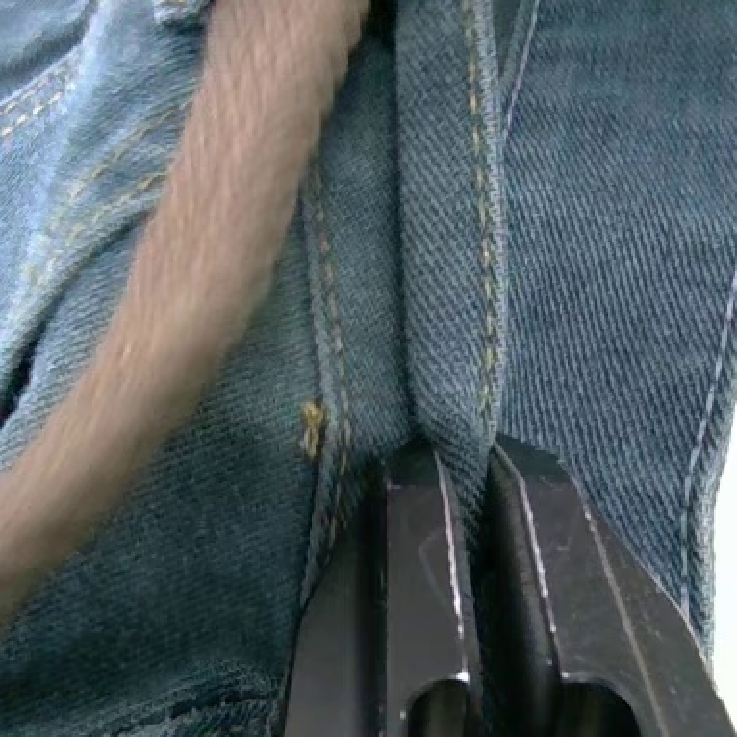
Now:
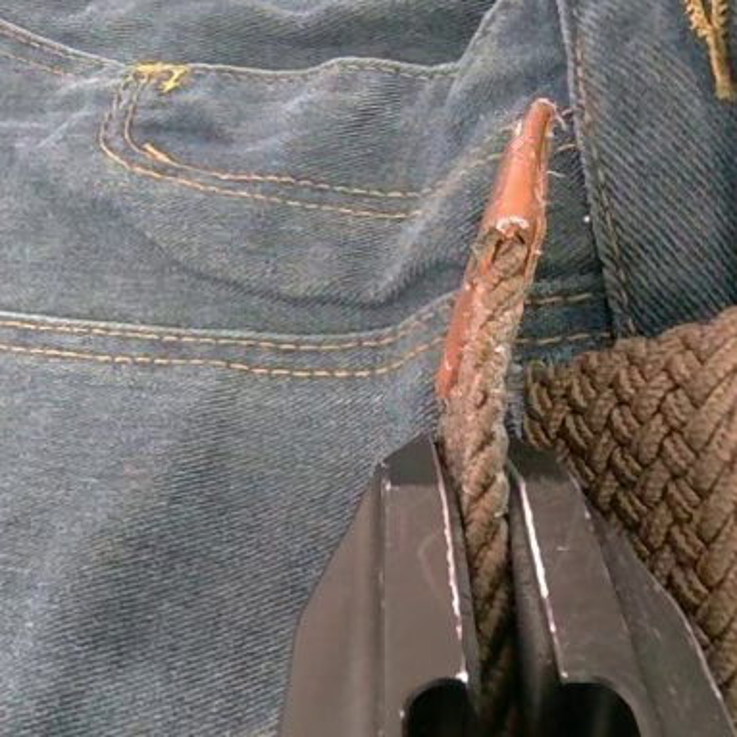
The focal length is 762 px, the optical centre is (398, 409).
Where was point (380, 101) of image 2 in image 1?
out of view
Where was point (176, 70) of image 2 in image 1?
out of view
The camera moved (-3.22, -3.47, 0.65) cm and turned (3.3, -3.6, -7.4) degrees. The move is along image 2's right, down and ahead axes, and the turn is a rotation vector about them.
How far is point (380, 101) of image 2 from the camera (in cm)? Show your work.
In image 1: out of view, so can't triangulate
Depth ~ 16.2 cm
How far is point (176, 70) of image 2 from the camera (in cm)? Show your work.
In image 1: out of view, so can't triangulate
Depth ~ 19.0 cm
